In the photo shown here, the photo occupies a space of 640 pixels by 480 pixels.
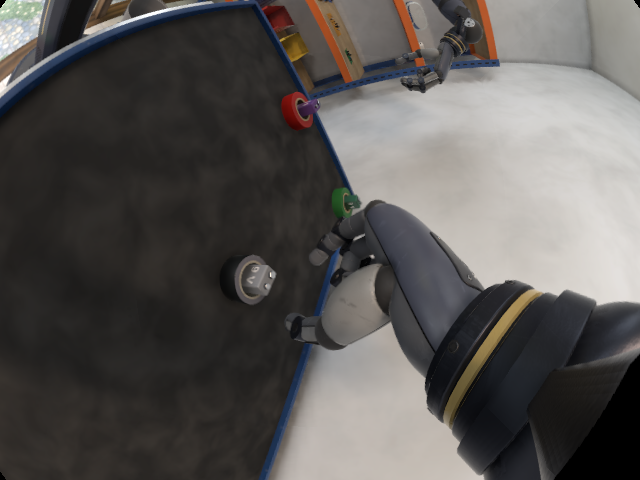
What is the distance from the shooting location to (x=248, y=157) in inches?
10.30

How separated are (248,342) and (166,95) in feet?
0.90

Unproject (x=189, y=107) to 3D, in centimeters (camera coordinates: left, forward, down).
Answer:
(12.9, 18.5, -13.1)

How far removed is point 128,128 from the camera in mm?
134

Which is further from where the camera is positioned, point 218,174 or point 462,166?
point 462,166

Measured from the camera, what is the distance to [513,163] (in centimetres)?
42.0

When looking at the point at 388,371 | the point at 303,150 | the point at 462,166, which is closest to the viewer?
the point at 388,371

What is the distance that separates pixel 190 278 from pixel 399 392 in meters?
0.30

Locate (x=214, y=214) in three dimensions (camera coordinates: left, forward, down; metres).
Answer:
(0.105, 0.219, -0.025)

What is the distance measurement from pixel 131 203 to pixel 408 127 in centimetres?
79.2

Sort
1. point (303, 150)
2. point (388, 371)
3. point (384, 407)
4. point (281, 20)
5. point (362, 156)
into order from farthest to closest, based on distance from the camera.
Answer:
point (281, 20), point (362, 156), point (303, 150), point (388, 371), point (384, 407)

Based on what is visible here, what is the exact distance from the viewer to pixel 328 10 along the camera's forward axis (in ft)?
2.68

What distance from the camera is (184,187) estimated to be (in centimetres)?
18.8

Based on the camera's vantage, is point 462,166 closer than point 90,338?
No

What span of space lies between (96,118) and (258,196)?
0.20m

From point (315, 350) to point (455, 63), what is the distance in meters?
1.25

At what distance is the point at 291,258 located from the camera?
332 millimetres

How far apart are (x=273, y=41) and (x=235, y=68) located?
12.9 centimetres

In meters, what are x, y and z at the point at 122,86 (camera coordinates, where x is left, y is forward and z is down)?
(0.165, 0.119, -0.128)

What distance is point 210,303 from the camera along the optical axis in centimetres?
20.9

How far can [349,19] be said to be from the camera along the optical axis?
99.8 cm

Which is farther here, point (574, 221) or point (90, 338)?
point (574, 221)

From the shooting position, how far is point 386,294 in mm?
93
